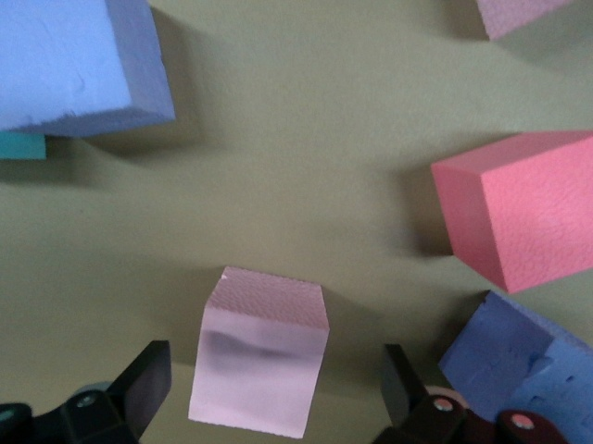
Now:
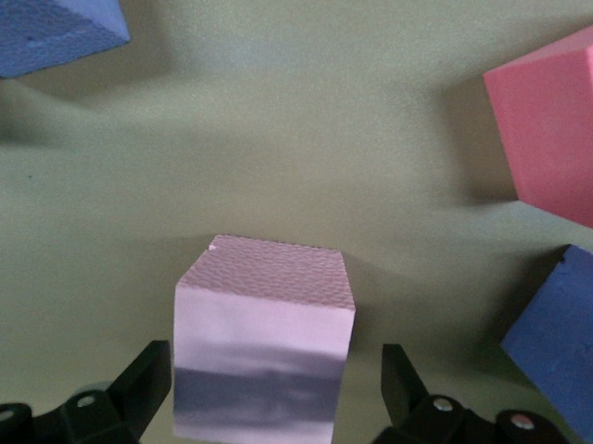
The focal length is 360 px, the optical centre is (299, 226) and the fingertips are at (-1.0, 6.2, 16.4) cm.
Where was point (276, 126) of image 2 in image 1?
[278, 188]
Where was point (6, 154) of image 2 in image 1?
[66, 192]
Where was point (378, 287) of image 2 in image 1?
[347, 314]
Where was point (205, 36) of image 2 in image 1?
[231, 120]
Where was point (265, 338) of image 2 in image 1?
[264, 348]
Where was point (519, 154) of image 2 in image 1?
[452, 224]
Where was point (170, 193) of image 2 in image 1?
[192, 232]
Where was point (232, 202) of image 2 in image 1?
[239, 242]
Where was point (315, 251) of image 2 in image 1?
[301, 284]
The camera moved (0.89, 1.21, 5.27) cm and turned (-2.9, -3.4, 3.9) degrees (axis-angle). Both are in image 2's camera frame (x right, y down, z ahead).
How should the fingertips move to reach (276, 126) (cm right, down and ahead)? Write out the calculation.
In image 1: (278, 188)
Lens distortion: small
With the camera's turn undone = (278, 188) rotated by (2.9, 3.4, -3.9) degrees = (296, 170)
Shift in y = 170 - 126 = 44 px
Pixels from centre = 170 - 226 = -56 px
Depth = (focal length * move down - pixels from centre * move ahead) / shift = (360 * 1.21 - (-56) * 5.27) / 44 = (435.6 - (-295.12)) / 44 = 730.72 / 44 = 16.6 cm
Right of the camera = (x - centre x) * depth / focal length = (276 - 299) * 16.6 / 360 = -1.1 cm
Down from the camera = (y - centre y) * depth / focal length = (126 - 226) * 16.6 / 360 = -4.6 cm
Offset = (right, down, depth) - fingertips = (-1.1, -4.6, 16.6) - (-1.0, 6.2, 16.4) = (-0.1, -10.8, 0.2) cm
Would the fingertips close on that exact spot? no
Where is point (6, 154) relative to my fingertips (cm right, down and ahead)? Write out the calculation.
In image 1: (66, 192)
Lens distortion: small
With the camera's turn undone = (66, 192) rotated by (2.9, 3.4, -3.9) degrees = (92, 190)
Shift in x = 92 - 6 = 86 px
Pixels from centre = 92 - 299 = -207 px
Depth = (focal length * move right - pixels from centre * move ahead) / shift = (360 * 0.89 - (-207) * 5.27) / 86 = (320.4 - (-1090.89)) / 86 = 1411.29 / 86 = 16.4 cm
Right of the camera ~ -13.5 cm
Down from the camera ~ -3.3 cm
Offset = (right, down, depth) - fingertips = (-13.5, -3.3, 16.4) - (-1.0, 6.2, 16.4) = (-12.5, -9.5, 0.0) cm
Would the fingertips close on that exact spot? no
